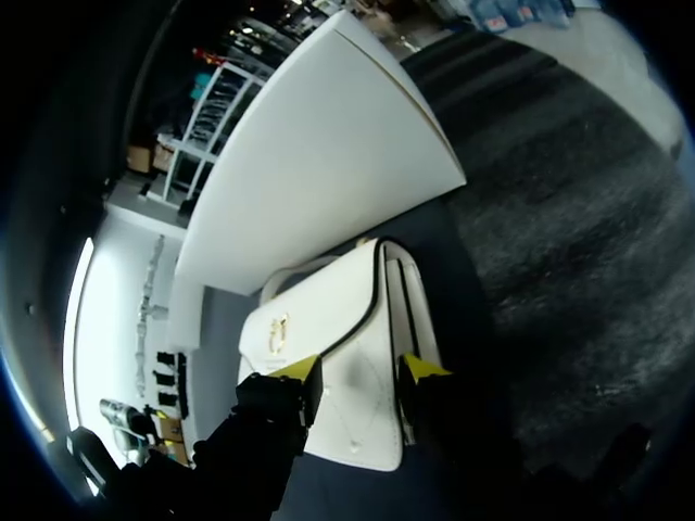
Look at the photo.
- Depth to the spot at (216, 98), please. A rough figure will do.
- 1483 millimeters
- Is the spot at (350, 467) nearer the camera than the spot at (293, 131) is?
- No
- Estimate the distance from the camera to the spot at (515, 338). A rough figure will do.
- 108 millimeters
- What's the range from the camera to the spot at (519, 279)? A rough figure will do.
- 115 millimeters
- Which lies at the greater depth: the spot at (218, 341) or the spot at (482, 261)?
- The spot at (218, 341)
